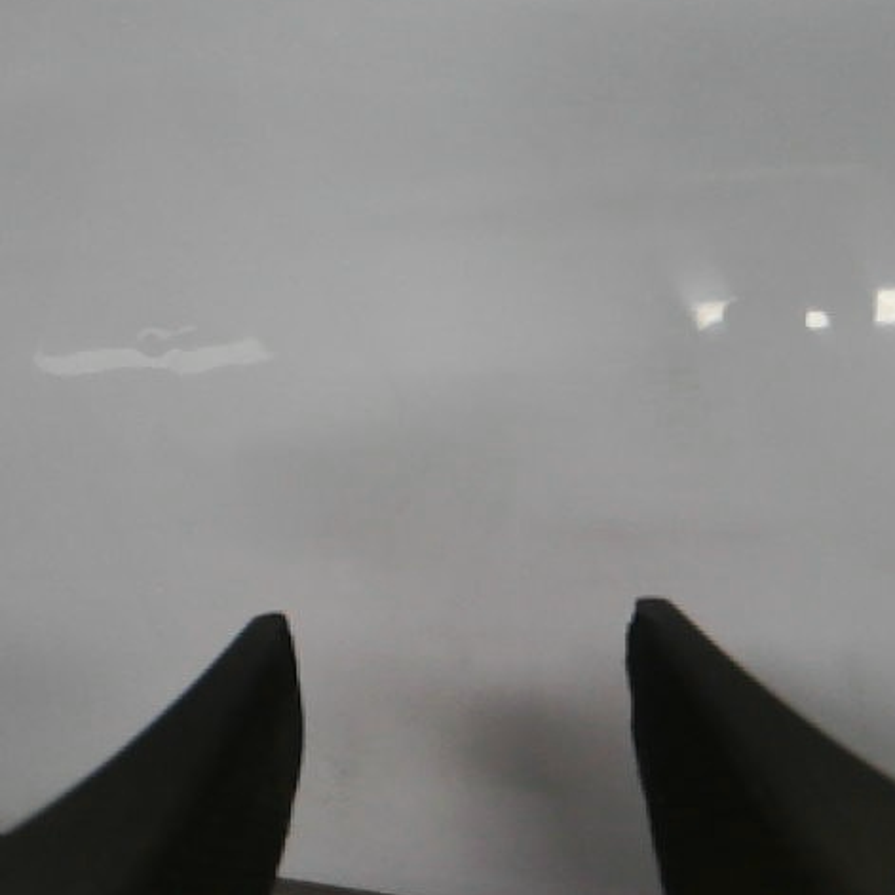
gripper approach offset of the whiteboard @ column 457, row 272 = 3 inches.
